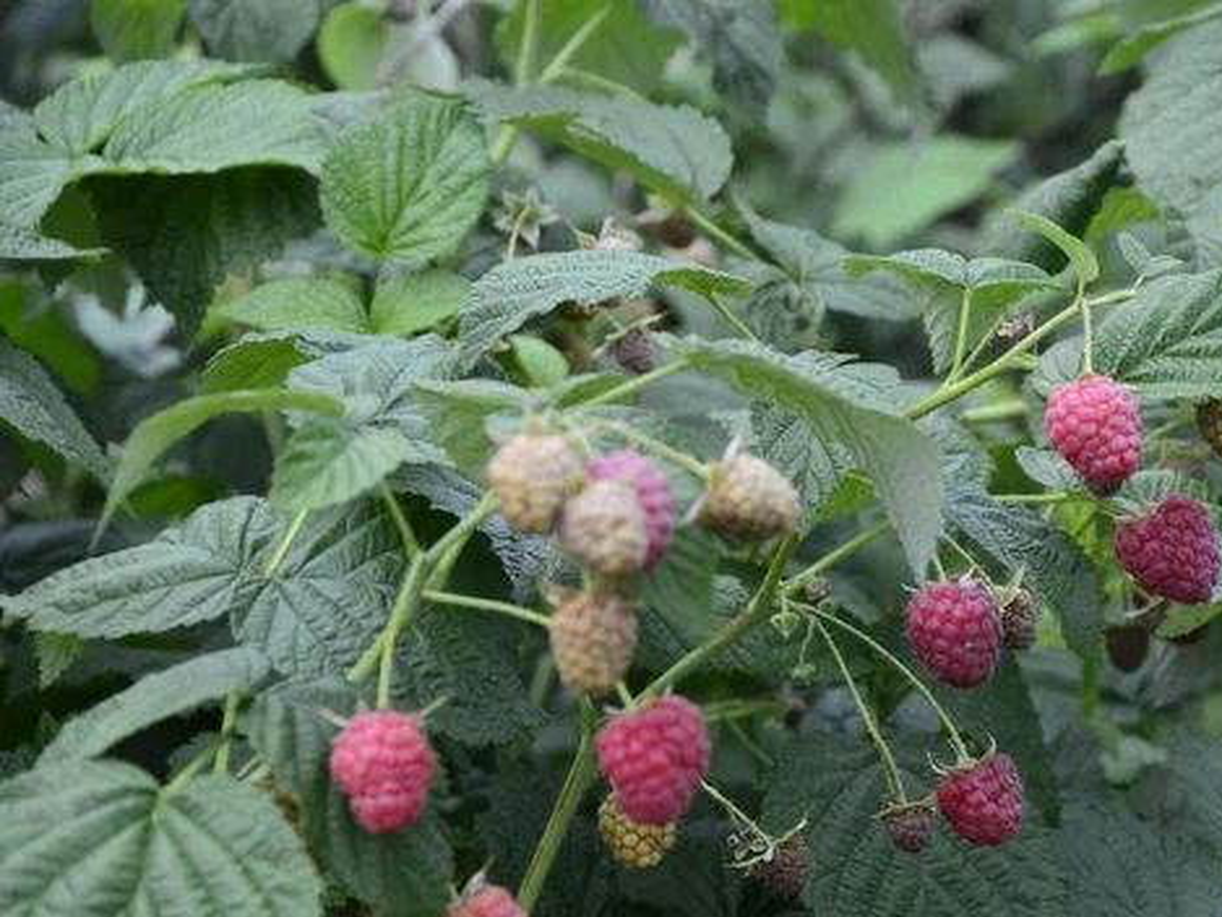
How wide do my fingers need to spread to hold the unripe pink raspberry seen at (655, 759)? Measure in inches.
Approx. 0.7 inches

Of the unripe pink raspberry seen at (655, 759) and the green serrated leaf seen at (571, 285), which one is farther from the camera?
The green serrated leaf

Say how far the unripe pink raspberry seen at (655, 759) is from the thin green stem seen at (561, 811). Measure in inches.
Approx. 3.0 inches

